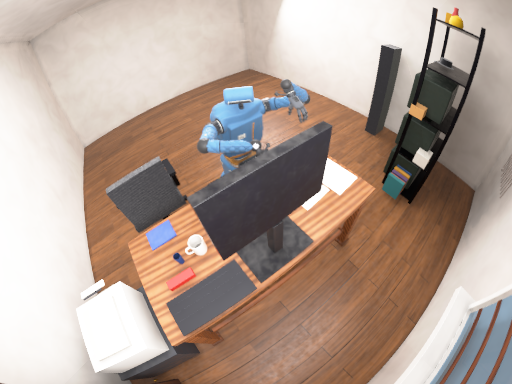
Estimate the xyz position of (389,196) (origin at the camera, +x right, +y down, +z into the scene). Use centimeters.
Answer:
(150.5, 5.1, 211.6)

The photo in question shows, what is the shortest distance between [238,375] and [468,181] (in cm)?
362.4

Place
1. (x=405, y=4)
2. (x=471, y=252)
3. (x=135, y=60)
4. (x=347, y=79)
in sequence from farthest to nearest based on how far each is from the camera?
(x=135, y=60) > (x=347, y=79) > (x=405, y=4) > (x=471, y=252)

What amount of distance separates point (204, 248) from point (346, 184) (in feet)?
3.18

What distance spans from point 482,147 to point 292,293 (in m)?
2.99

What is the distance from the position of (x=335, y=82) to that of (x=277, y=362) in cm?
399.3

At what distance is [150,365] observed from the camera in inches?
36.77

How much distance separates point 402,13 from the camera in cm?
161.1

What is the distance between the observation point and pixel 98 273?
181.9 centimetres

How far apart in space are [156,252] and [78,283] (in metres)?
1.26

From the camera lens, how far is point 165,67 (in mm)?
3813

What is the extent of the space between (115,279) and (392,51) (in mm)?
3993

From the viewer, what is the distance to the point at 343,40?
2624 millimetres

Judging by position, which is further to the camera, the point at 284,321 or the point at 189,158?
the point at 189,158

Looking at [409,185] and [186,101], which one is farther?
[186,101]

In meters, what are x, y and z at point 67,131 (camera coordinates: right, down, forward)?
(-3.577, -1.148, 2.881)

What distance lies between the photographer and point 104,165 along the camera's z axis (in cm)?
304.9

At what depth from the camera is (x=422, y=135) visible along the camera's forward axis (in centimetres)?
160.0

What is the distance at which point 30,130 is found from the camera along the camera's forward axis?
1533mm

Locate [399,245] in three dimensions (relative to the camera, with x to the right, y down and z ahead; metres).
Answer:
(1.397, 0.521, 1.739)

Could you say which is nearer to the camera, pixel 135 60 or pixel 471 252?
pixel 471 252

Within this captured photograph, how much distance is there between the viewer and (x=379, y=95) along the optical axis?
7.682ft

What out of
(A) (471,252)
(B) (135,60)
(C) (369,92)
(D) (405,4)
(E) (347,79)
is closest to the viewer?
(A) (471,252)
